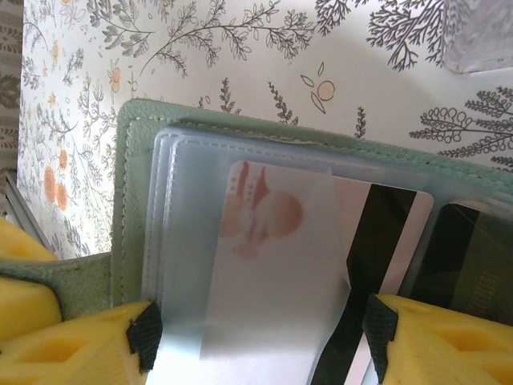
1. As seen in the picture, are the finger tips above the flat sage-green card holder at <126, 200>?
no
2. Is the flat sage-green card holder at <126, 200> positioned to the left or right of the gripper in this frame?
left
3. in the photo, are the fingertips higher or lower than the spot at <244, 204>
lower
